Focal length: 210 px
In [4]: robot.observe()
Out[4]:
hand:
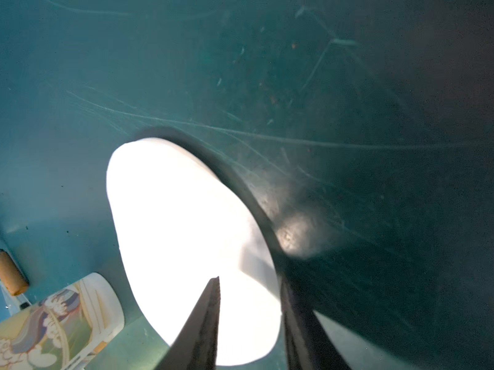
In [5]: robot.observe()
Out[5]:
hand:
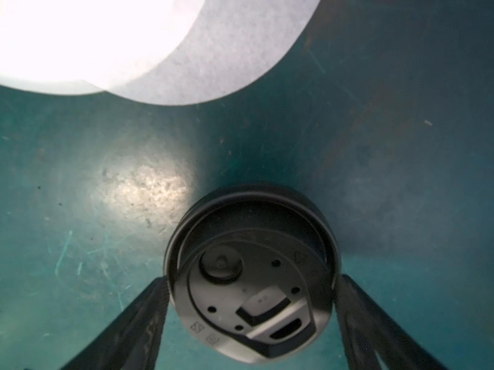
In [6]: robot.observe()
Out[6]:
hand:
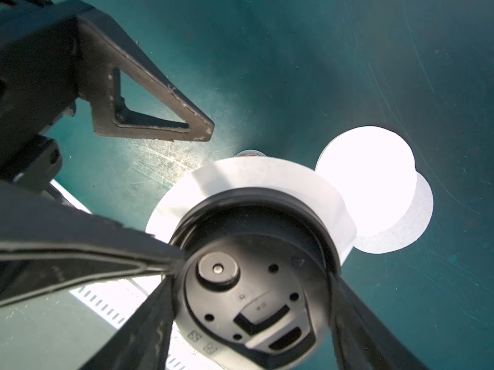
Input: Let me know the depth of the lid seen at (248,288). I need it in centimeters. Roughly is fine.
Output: 10 cm
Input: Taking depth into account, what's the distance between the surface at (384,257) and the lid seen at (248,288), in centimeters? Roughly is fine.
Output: 30 cm
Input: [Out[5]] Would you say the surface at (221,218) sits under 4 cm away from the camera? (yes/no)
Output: No
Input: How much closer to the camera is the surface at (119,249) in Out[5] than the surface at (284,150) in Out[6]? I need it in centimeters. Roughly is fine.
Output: 15 cm
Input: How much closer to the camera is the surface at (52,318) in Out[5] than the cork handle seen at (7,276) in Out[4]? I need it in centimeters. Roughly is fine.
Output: 24 cm
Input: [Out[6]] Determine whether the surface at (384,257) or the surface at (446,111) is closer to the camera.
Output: The surface at (446,111)
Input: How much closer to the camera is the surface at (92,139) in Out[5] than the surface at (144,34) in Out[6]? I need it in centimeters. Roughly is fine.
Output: 14 cm
